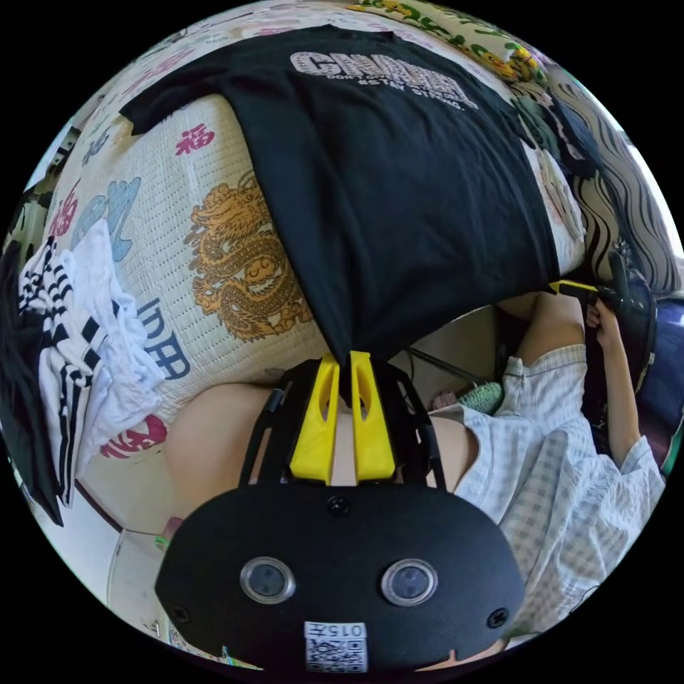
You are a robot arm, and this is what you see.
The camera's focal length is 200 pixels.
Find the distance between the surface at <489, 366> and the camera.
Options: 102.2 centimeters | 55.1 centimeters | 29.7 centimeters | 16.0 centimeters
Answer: 102.2 centimeters
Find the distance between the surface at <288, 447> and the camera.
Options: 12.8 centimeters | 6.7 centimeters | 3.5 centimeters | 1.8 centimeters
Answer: 6.7 centimeters
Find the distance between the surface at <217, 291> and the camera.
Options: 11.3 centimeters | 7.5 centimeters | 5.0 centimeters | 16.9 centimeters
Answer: 16.9 centimeters
